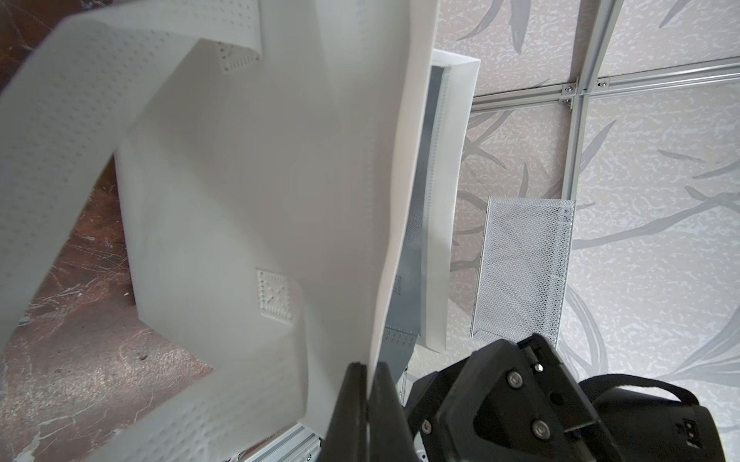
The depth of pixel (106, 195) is 22.8 cm.
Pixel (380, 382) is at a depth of 8.1 cm.
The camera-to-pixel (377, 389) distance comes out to 7.8 cm.
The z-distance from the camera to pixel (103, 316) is 23.5 cm.
